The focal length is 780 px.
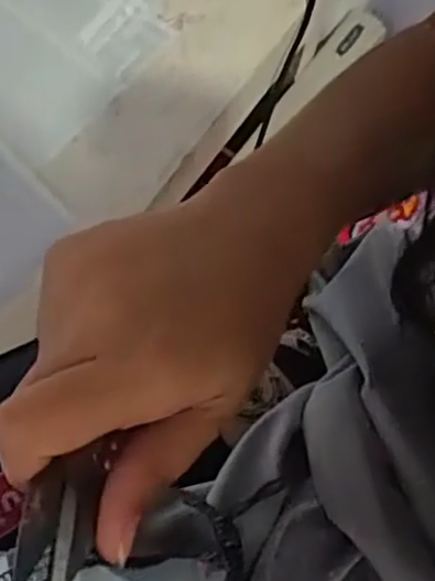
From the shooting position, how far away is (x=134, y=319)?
215mm

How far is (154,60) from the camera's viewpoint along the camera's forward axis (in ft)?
2.07

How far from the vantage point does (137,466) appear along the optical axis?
0.21 meters

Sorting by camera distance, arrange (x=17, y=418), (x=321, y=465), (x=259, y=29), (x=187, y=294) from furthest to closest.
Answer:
(x=259, y=29) → (x=321, y=465) → (x=187, y=294) → (x=17, y=418)

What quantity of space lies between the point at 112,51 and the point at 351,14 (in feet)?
1.26

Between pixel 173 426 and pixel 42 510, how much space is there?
0.04 m

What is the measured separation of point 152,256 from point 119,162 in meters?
0.38

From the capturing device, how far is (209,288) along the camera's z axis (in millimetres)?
237

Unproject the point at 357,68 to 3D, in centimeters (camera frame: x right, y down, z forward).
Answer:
(6.5, -10.4, 37.8)

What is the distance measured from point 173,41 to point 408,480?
0.43 meters

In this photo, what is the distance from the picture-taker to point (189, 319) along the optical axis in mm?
223

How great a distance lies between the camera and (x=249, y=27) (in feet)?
2.17

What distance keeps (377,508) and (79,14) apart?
1.515 feet

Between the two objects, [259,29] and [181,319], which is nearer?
[181,319]

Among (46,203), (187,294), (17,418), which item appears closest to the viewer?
(17,418)

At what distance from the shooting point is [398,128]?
368mm

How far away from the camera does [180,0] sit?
2.153ft

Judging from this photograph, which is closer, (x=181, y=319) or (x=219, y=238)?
(x=181, y=319)

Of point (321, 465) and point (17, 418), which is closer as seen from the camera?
point (17, 418)

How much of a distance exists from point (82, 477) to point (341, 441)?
156 millimetres

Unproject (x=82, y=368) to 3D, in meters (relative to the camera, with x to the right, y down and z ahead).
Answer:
(-0.037, 0.022, 0.213)

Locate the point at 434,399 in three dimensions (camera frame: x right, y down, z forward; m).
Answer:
(0.095, 0.048, 0.347)

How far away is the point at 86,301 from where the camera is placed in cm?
22.2
